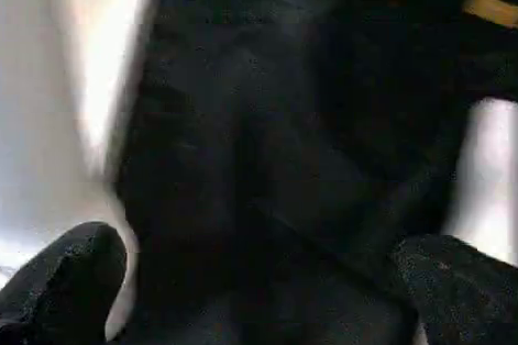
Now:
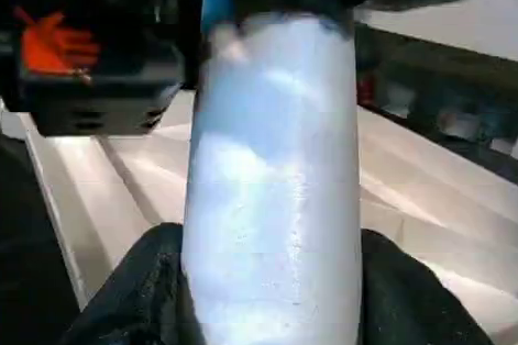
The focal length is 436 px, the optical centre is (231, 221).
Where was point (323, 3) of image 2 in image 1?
out of view
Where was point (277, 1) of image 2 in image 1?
out of view
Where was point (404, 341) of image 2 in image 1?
on the gripper
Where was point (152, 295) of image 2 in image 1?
on the gripper
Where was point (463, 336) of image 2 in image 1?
on the gripper
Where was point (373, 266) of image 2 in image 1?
on the gripper
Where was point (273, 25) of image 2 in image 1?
out of view
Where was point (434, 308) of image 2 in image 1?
on the gripper
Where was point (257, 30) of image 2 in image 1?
out of view
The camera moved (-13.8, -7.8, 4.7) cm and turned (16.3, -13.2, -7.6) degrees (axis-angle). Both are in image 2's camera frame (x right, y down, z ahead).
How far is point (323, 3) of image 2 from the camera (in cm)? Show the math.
Same point in image 1: out of view, so can't triangulate
Estimated depth ≈ 9.4 cm
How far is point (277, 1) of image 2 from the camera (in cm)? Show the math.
Same point in image 1: out of view, so can't triangulate
Estimated depth ≈ 9.3 cm
